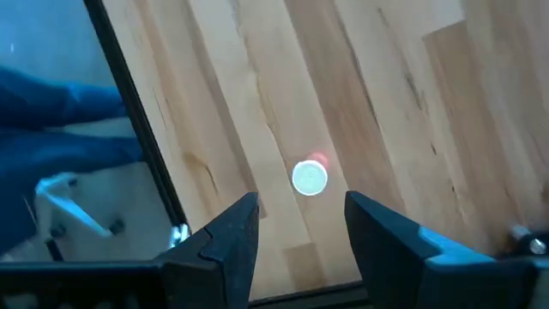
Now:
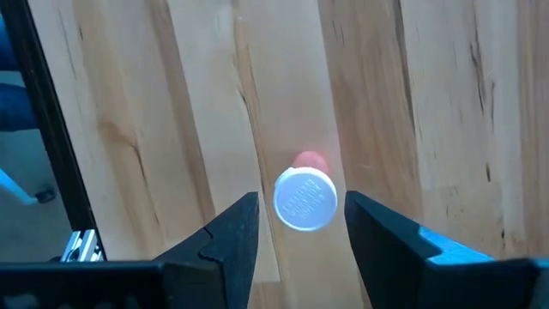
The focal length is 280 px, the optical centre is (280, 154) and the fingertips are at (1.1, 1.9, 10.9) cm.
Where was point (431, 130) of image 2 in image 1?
[390, 127]
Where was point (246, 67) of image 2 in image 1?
[268, 107]
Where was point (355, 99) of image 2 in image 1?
[338, 116]
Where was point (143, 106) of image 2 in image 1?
[209, 141]
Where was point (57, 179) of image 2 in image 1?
[161, 198]
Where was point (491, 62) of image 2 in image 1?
[419, 80]
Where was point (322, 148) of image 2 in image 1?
[323, 150]
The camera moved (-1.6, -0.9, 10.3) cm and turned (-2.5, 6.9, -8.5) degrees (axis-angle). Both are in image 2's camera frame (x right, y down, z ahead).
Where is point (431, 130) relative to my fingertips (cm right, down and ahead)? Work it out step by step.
In image 1: (390, 127)
Lens distortion: small
Without the rotation = (390, 127) rotated by (2.5, -6.9, 8.5) degrees = (357, 130)
Shift in x = 357 - 431 = -74 px
Pixels from centre = 357 - 280 = 77 px
Depth = (focal length * move right - pixels from centre * move ahead) / shift = (280 * (-1.6) - 77 * 10.3) / (-74) = (-448 - 793.1) / (-74) = -1241.1 / (-74) = 16.8 cm
Right of the camera ≈ 9.2 cm
Down from the camera ≈ -1.5 cm
From the fingertips = (right, down, depth) - fingertips = (9.2, -1.5, 16.8) - (1.1, 1.9, 10.9) = (8.1, -3.4, 5.9) cm
Between the fingers? no
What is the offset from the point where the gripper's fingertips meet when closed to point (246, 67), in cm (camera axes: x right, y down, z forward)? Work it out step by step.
In image 1: (268, 107)
Lens distortion: small
Without the rotation = (268, 107) rotated by (2.5, -6.9, 8.5) degrees = (242, 90)
Shift in y = 90 - 67 = 23 px
Pixels from centre = 90 - 154 = -64 px
Depth = (focal length * move down - pixels from centre * move ahead) / shift = (280 * (-0.9) - (-64) * 10.3) / 23 = (-252 - (-659.2)) / 23 = 407.2 / 23 = 17.7 cm
Right of the camera = (x - centre x) * depth / focal length = (246 - 280) * 17.7 / 280 = -2.1 cm
Down from the camera = (y - centre y) * depth / focal length = (67 - 154) * 17.7 / 280 = -5.5 cm
From the fingertips = (right, down, depth) - fingertips = (-2.1, -5.5, 17.7) - (1.1, 1.9, 10.9) = (-3.2, -7.4, 6.8) cm
Between the fingers? no
